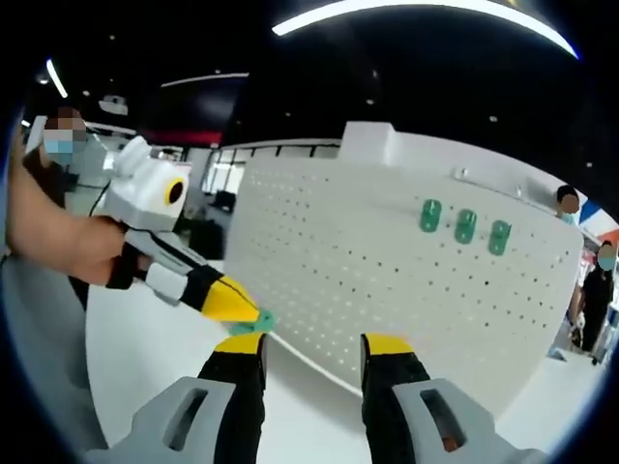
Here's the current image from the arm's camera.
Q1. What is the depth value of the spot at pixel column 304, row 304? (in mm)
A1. Its depth is about 355 millimeters.

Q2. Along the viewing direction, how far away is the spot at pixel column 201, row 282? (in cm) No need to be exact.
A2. Around 14 centimeters.

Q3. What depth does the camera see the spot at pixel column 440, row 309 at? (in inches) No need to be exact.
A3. I'd estimate 9 inches.

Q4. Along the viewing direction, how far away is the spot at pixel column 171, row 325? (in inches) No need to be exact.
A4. 12 inches.

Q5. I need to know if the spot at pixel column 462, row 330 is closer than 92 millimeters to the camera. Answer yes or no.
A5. No.

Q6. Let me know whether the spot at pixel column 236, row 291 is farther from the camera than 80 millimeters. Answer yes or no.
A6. Yes.

